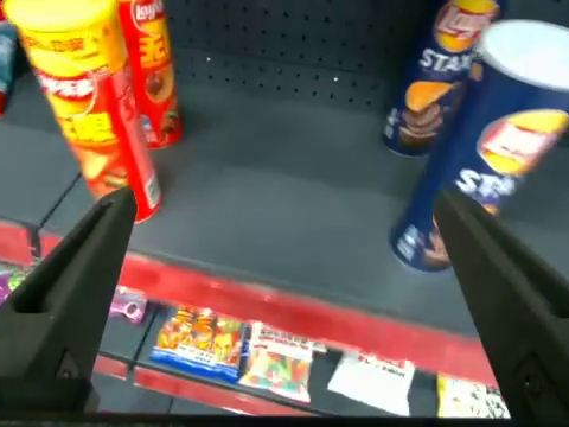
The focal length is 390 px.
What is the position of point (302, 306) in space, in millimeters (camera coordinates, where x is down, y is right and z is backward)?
(82, 15, -345)

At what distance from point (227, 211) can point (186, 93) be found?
21.4 centimetres

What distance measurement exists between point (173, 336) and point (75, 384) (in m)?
0.696

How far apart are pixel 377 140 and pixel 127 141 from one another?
31.3 centimetres

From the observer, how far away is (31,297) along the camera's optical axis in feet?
0.251

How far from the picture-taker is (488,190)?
10.48 inches

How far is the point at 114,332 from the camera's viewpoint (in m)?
0.726

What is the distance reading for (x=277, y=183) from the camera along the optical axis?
0.434 metres

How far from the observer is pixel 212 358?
697mm

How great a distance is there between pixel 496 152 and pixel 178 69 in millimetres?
434

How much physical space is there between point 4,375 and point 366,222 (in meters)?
0.375

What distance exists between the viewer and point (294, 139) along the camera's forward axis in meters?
0.484

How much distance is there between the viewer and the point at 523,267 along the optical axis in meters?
0.092

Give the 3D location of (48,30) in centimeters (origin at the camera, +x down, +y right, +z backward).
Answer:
(-11.1, -14.3, -22.1)

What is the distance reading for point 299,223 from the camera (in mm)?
402

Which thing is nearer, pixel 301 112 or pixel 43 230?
pixel 43 230

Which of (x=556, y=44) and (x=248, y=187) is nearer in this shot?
(x=556, y=44)

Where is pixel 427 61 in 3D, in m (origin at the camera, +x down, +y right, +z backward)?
(-0.150, 0.140, -0.394)

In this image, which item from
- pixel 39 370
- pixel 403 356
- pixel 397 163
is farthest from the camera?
pixel 397 163

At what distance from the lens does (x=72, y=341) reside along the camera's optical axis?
7.8cm

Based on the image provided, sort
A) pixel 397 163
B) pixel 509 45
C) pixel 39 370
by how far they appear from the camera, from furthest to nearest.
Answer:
pixel 397 163, pixel 509 45, pixel 39 370

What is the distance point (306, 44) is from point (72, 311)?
0.476m

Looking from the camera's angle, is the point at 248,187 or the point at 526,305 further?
the point at 248,187
